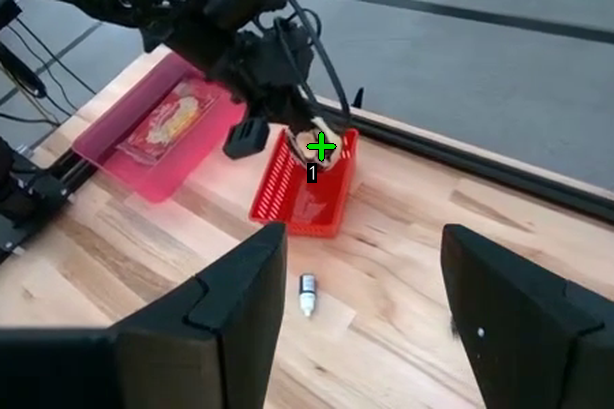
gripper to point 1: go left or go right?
left

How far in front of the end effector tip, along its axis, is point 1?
43.0 cm

